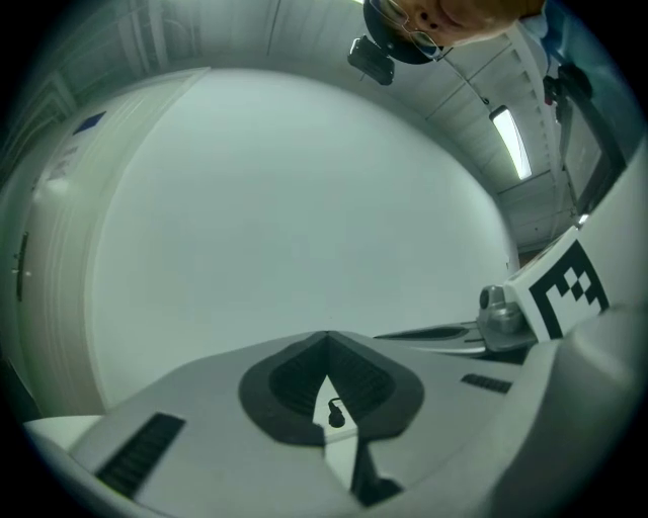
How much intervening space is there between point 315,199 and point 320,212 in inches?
1.40

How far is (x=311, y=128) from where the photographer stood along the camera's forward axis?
1.289 ft

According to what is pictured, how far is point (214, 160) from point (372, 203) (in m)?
0.422

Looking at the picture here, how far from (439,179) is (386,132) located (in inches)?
14.94

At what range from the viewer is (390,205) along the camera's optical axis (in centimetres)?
43.6

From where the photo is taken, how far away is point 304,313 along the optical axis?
0.298 m

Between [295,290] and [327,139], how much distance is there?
45.6 cm

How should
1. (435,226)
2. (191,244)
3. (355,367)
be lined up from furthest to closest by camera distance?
(435,226), (191,244), (355,367)

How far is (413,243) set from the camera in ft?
1.443

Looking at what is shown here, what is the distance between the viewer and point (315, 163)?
36.9 cm

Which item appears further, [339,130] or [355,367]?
[339,130]

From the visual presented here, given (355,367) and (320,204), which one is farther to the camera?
(320,204)

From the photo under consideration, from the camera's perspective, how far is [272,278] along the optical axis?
0.287 m

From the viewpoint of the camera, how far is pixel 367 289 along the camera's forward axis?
1.165 ft

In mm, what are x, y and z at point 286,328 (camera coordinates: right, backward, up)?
(-76, -281, -138)

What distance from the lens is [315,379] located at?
9.0 cm

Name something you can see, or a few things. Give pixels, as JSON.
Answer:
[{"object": "plug", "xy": [336, 413]}]

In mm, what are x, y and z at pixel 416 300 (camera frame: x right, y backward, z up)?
(272, -404, -127)
